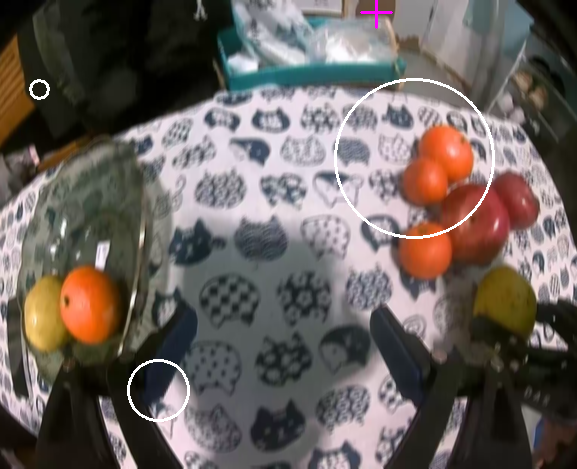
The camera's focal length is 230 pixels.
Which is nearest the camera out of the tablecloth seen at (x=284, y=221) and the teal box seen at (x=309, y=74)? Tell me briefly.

That would be the tablecloth.

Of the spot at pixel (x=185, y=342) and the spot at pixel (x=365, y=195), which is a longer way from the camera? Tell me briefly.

Farther: the spot at pixel (x=365, y=195)

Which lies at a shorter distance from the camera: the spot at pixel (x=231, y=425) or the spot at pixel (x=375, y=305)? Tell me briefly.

The spot at pixel (x=231, y=425), by the look of it.

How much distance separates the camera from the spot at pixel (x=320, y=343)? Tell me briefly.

147 mm, roughly.

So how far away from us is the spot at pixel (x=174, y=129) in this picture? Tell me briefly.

Roughly 209 mm.

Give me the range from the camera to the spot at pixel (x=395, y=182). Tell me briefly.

Around 209 mm.

